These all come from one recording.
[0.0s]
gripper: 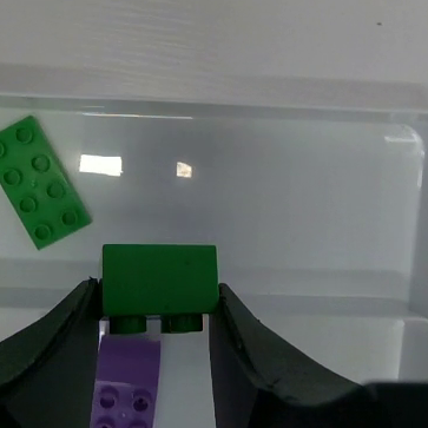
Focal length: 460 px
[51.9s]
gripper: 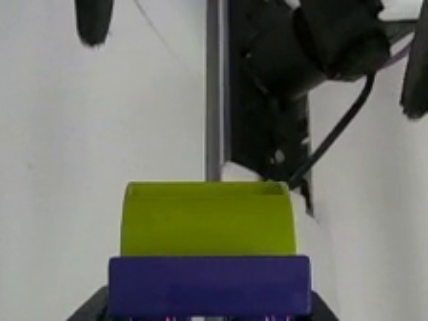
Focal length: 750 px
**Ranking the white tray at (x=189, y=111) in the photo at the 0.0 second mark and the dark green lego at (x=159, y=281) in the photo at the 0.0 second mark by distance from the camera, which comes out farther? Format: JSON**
{"value": "white tray"}

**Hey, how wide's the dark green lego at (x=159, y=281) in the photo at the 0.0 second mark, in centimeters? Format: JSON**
{"value_cm": 1.9}

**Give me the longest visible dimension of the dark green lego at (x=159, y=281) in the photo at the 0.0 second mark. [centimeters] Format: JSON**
{"value_cm": 3.1}

